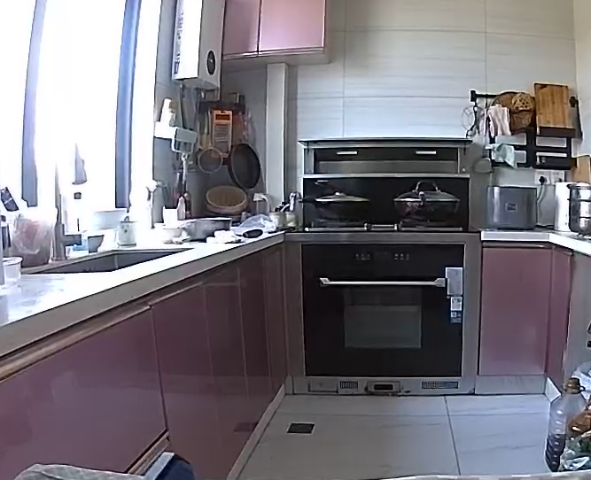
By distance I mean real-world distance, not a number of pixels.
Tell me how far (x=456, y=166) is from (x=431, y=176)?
190mm

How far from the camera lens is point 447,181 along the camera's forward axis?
2779mm

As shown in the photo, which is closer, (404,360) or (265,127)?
(404,360)

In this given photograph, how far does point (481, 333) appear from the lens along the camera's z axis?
2.437 meters

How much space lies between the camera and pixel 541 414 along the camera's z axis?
7.076ft

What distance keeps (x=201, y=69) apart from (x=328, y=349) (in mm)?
1518

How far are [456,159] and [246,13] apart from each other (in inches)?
55.47

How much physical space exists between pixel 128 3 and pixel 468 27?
1.844m

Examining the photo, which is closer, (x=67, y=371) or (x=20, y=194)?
(x=67, y=371)

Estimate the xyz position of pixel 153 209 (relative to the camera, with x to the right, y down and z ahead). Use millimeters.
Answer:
(-646, -146, 2420)

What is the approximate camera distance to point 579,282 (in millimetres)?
1988

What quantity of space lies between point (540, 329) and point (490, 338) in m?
0.249

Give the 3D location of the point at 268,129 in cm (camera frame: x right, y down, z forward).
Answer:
(-16.3, -62.1, 305.6)

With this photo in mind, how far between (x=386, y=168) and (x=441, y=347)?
1020mm

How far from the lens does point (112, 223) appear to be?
197.1 cm

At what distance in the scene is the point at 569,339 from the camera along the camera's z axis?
81.78 inches

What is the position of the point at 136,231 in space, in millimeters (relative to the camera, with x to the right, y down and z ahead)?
(-645, -44, 2134)

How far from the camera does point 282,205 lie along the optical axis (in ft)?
9.913

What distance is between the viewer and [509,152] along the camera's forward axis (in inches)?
110.54

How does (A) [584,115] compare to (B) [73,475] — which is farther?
(A) [584,115]

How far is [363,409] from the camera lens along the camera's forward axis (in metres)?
2.397

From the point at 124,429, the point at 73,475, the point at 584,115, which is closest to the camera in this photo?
the point at 73,475

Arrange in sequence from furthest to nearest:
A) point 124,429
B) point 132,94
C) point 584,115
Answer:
point 584,115 > point 132,94 > point 124,429
